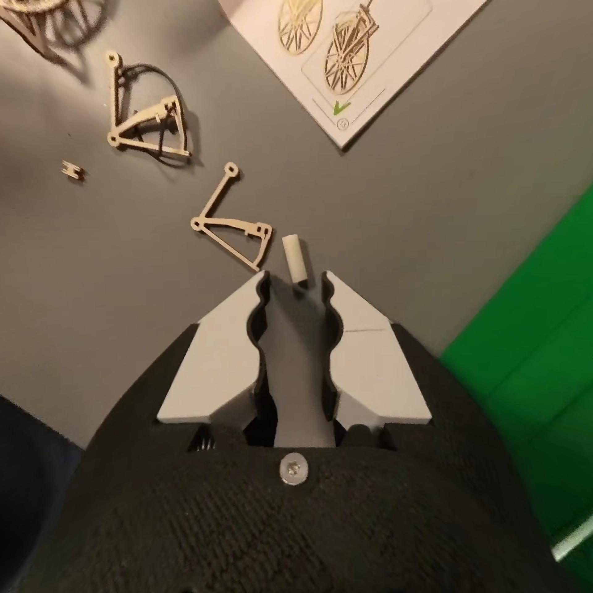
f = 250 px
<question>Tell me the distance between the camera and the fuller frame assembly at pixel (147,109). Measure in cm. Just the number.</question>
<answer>13.5</answer>
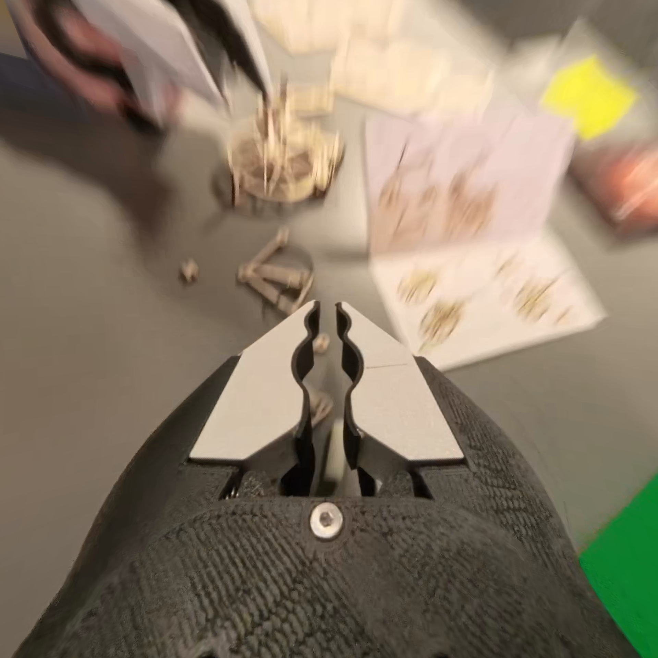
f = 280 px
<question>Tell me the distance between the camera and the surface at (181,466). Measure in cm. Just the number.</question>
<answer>6.3</answer>
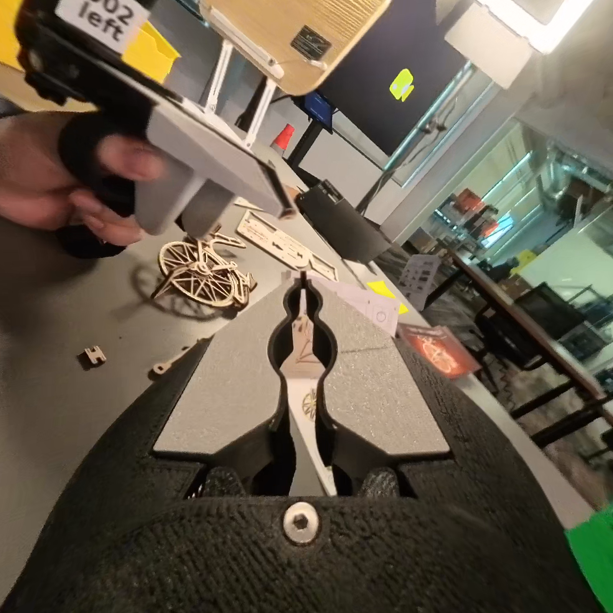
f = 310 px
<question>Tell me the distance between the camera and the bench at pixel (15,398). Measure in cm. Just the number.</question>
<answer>13.2</answer>
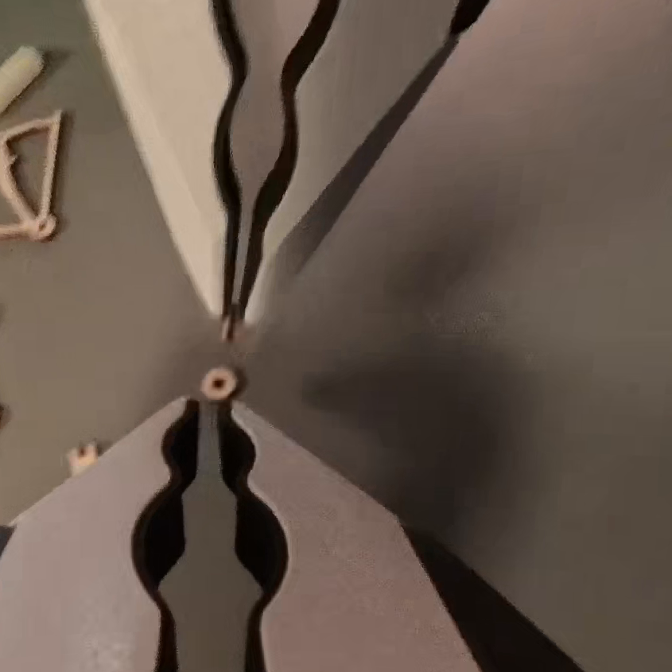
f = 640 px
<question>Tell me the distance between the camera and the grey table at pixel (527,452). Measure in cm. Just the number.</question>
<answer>16.9</answer>
